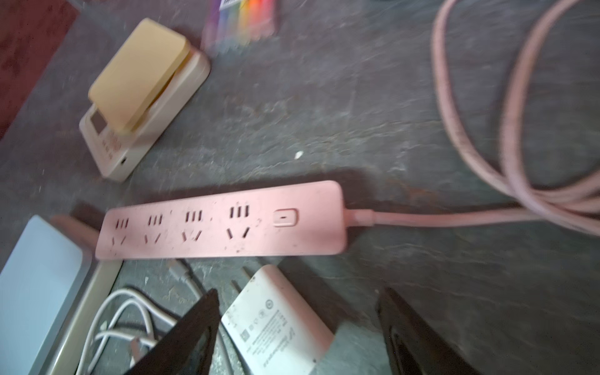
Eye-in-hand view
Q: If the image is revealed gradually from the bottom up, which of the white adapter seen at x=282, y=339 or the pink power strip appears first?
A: the white adapter
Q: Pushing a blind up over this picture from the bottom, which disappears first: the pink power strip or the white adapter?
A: the white adapter
